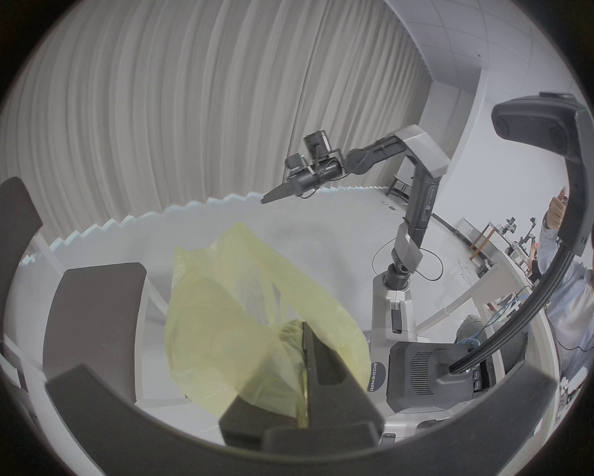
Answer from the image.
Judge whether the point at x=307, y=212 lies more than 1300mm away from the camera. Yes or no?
Yes.
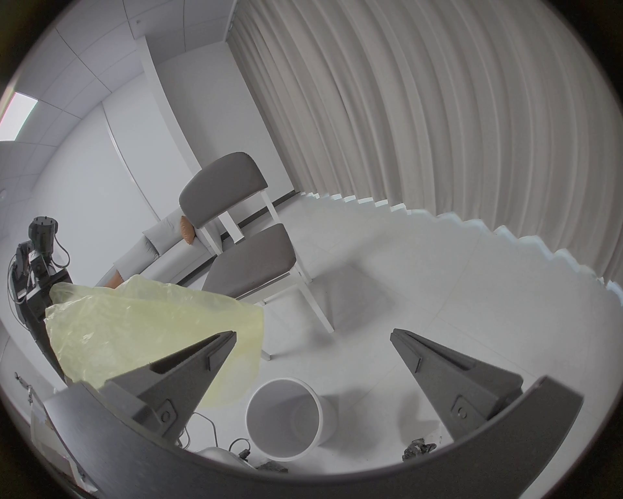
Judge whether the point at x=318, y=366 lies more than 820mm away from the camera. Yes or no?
No.
